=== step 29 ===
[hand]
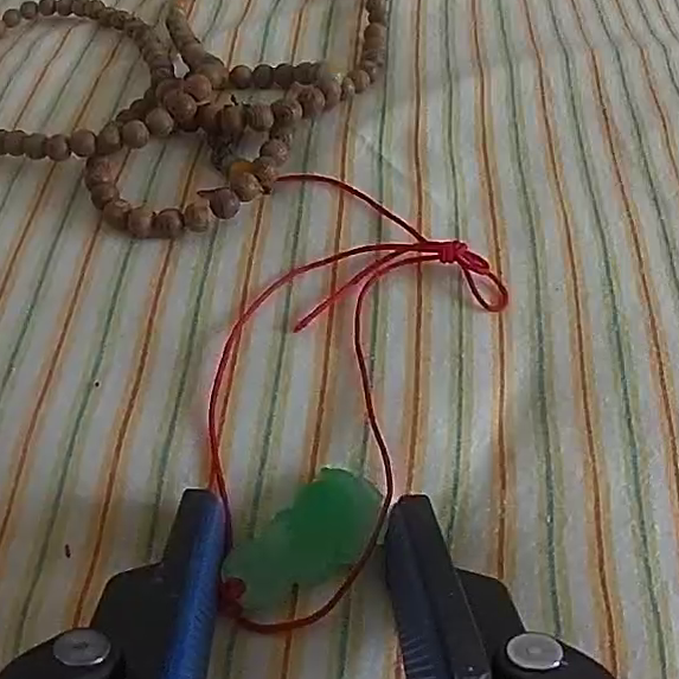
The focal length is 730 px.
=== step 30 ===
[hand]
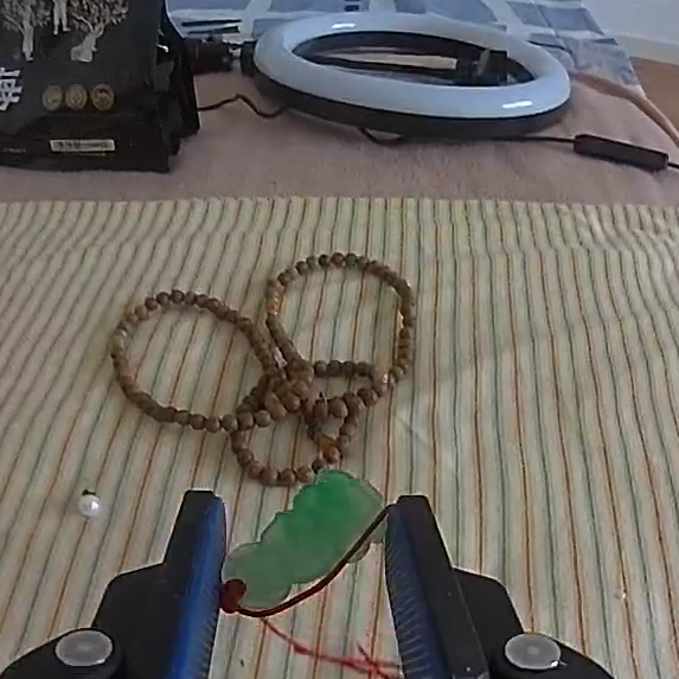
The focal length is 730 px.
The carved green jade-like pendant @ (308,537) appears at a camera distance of 12cm.
